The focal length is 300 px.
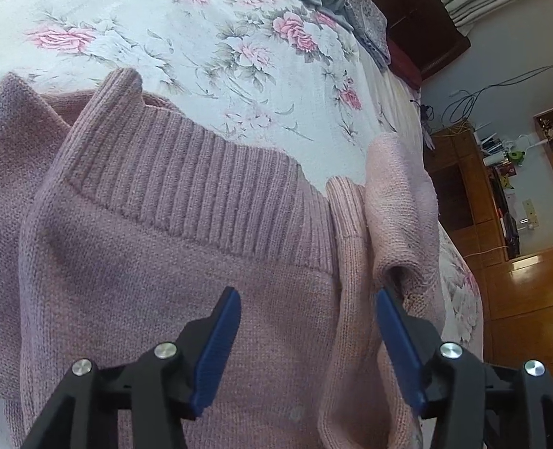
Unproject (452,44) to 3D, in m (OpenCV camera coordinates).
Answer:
(1.024, -1.097, 1.328)

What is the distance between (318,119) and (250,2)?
15.43 inches

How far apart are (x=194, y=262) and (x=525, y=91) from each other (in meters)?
2.69

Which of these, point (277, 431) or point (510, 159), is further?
point (510, 159)

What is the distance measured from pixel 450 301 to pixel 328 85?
23.44 inches

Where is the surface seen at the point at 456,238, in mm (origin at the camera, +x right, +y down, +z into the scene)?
(1304, 108, 1904)

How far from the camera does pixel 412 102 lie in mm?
1338

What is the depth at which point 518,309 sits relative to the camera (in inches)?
54.49

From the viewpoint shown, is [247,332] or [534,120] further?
[534,120]

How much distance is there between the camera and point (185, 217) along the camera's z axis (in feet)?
0.53

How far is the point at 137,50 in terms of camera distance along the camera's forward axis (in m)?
0.33

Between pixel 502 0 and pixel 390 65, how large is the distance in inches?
34.05

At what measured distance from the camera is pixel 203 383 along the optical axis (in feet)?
0.25

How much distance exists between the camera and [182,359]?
0.254 feet

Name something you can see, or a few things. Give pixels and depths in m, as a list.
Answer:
- sweater (191,290): 0.156 m
- bed (123,13): 0.343 m
- sleeve (357,339): 0.163 m

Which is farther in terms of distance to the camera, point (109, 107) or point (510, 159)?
point (510, 159)

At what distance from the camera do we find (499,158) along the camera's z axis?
1.92 metres

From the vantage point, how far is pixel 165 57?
378 mm
